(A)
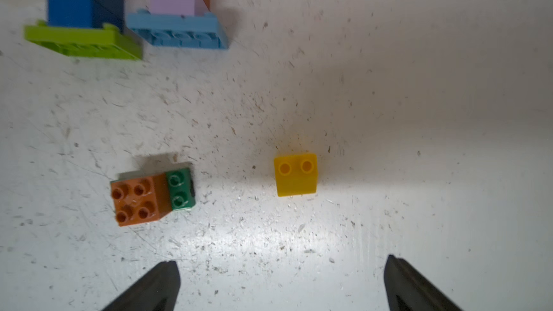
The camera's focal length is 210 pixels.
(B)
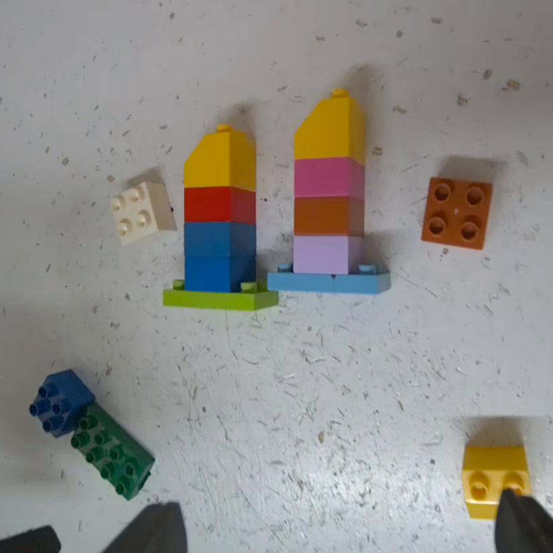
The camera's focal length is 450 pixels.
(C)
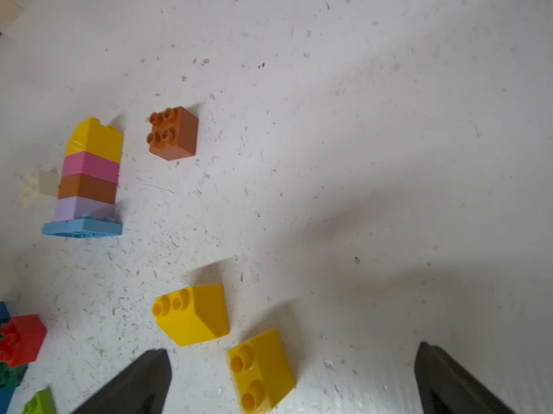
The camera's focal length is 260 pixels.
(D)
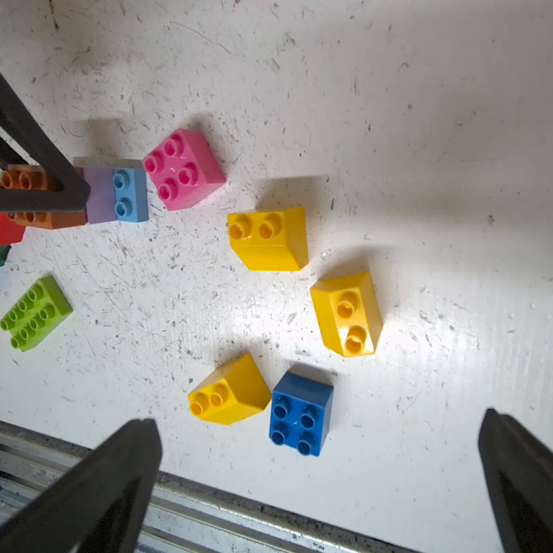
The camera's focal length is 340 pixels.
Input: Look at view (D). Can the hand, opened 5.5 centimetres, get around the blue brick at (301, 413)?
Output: Yes
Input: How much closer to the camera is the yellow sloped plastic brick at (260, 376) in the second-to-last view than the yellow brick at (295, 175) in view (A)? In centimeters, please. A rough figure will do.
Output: 3
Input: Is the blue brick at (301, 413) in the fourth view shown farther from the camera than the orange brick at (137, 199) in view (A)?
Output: Yes
